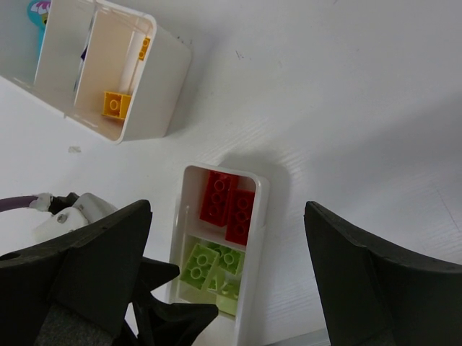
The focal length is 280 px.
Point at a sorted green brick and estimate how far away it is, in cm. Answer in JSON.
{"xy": [198, 273], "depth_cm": 35.1}
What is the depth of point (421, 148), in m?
0.277
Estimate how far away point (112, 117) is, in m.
0.384
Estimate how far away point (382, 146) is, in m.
0.291
